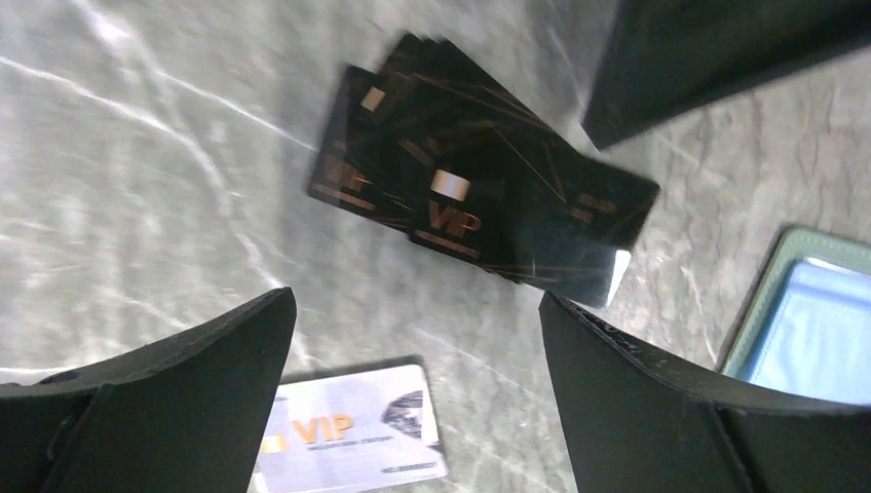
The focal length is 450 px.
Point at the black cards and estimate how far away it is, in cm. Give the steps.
Position in the image: (483, 211)
Edge pixels: (336, 99), (638, 234)
Apparent span = sqrt((638 - 336)^2 + (234 - 99)^2) = 331 px
Physical span ≈ 12.9 cm
Depth = focal length * physical span / apparent span = 450 * 12.9 / 331 = 17.5 cm
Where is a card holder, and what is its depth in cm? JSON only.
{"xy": [811, 319], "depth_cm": 16.9}
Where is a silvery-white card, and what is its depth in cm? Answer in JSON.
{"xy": [353, 437], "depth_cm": 19.7}
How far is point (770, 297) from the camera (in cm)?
17.3
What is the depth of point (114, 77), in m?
0.175
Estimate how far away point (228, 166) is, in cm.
18.0
